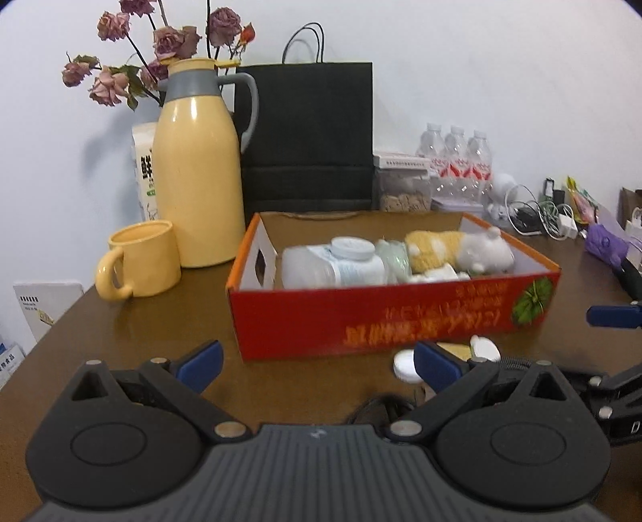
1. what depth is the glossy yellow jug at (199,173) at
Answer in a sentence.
Relative to the camera, the glossy yellow jug at (199,173) sits at a depth of 373 millimetres.
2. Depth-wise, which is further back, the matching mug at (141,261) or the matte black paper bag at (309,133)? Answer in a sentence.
Between the matching mug at (141,261) and the matte black paper bag at (309,133), the more distant from the lens is the matte black paper bag.
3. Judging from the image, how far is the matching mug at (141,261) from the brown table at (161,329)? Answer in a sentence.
The real-world distance between the matching mug at (141,261) and the brown table at (161,329) is approximately 99 millimetres.
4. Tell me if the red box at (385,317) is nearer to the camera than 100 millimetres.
no
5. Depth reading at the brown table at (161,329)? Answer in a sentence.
The distance between the lens and the brown table at (161,329) is 281 millimetres.
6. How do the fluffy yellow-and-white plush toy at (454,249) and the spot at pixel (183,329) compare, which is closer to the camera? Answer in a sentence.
The fluffy yellow-and-white plush toy at (454,249) and the spot at pixel (183,329) differ in depth, and the closer of them is the spot at pixel (183,329).
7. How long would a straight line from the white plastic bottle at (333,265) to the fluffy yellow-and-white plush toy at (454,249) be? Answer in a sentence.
From the white plastic bottle at (333,265) to the fluffy yellow-and-white plush toy at (454,249) it is 173 millimetres.
